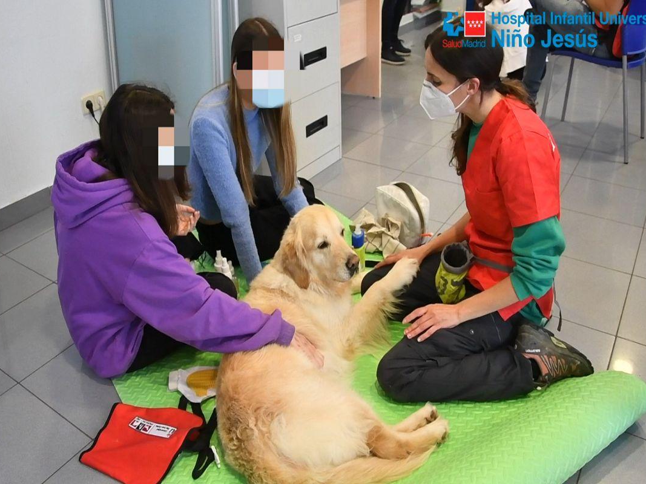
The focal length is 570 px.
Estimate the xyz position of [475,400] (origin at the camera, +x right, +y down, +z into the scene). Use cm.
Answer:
(49, 51, 183)

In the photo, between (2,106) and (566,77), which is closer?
(2,106)

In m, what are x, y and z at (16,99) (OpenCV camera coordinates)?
(-1.53, -0.71, 2.84)

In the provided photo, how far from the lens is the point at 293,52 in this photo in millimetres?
2968

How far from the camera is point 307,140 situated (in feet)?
10.9

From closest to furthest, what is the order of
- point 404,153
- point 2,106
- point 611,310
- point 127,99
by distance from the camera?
point 127,99, point 611,310, point 2,106, point 404,153

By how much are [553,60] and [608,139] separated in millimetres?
694

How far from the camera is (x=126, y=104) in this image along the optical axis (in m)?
1.48

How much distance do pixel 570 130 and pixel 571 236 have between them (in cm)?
153

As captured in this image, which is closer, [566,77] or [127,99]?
[127,99]

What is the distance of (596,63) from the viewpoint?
11.5 ft

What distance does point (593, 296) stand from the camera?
7.93 ft

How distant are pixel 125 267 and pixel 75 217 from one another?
196 mm

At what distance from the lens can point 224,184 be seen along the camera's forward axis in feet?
6.97

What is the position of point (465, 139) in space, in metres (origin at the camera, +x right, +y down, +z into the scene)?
(0.47, -0.34, 1.88)

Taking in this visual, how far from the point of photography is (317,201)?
2778 mm

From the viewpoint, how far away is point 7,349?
7.15 ft

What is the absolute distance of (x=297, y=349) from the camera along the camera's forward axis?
1738 millimetres

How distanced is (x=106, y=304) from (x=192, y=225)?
499mm

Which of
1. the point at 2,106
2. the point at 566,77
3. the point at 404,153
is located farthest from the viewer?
the point at 566,77

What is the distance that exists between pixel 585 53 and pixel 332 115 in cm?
164

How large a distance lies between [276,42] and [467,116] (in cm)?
71

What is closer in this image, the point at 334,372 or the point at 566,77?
the point at 334,372
